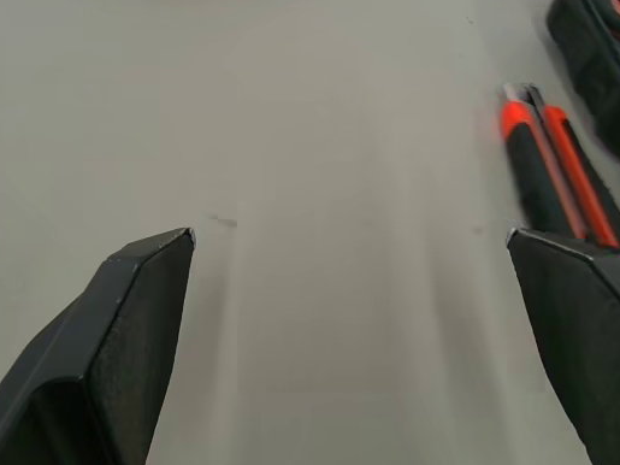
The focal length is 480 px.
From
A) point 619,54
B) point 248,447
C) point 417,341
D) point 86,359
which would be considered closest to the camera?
point 86,359

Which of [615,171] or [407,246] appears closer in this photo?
[407,246]

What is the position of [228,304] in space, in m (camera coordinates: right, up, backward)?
(-0.027, -0.024, -0.157)

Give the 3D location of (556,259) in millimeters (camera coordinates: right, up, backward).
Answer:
(43, -5, -83)

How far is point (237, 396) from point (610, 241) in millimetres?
142

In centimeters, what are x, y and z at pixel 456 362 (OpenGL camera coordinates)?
(4.8, -4.2, -15.4)

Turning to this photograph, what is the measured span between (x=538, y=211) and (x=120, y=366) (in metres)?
0.172

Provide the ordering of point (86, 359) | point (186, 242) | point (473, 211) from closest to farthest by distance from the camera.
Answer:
point (86, 359) → point (186, 242) → point (473, 211)

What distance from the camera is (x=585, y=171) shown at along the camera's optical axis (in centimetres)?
19.5

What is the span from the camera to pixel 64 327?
0.065 m

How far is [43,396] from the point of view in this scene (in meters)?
0.057

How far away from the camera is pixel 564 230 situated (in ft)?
0.562

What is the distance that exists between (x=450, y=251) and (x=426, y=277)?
17 millimetres

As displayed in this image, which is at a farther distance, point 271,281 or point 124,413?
point 271,281

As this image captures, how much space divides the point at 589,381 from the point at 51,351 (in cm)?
7.7

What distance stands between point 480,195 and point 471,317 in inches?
2.32

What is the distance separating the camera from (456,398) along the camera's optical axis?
147mm

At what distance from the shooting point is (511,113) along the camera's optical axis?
224 millimetres

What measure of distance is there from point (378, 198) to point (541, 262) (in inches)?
4.23

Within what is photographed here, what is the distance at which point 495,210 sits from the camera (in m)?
0.195

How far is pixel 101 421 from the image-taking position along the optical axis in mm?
61

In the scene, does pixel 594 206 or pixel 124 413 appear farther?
pixel 594 206

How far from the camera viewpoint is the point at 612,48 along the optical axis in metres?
0.236
